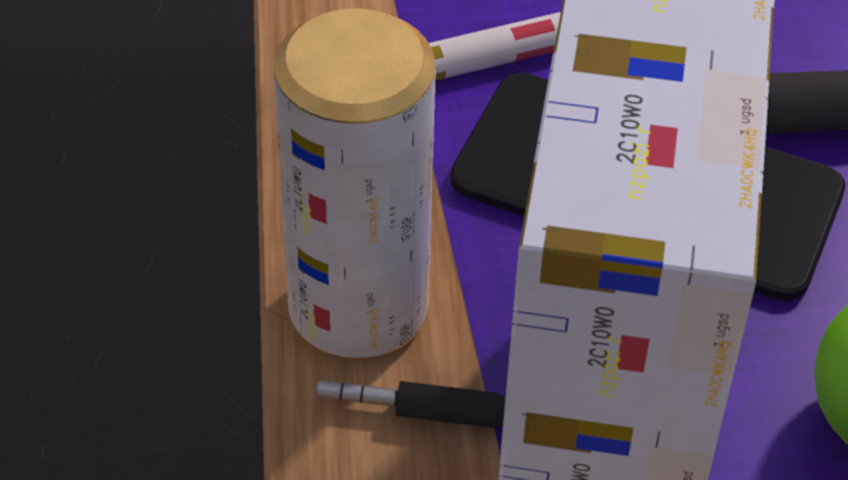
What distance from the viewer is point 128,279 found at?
1.94 m

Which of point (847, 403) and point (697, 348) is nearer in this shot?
point (697, 348)

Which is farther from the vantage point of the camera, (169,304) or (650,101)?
(169,304)

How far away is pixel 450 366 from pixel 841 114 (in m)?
0.20

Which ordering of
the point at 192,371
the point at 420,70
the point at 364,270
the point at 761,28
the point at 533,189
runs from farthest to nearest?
the point at 192,371, the point at 364,270, the point at 420,70, the point at 761,28, the point at 533,189

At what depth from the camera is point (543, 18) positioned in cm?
79.1

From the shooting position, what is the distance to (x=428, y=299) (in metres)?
0.71

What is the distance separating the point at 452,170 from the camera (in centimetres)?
74.4

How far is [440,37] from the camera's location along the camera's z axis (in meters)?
0.81

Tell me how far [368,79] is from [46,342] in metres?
1.34

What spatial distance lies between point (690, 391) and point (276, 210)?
0.954ft

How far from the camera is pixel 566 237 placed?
0.45 m

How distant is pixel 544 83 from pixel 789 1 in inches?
5.08

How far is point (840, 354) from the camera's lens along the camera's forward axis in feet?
2.09

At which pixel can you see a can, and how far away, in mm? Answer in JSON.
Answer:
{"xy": [356, 179], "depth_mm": 611}

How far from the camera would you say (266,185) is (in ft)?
2.45

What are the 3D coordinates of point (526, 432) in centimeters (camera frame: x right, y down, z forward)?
(2.8, 5.3, 50.9)

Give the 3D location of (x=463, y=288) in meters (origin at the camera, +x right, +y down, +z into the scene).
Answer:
(0.015, 0.019, 0.714)
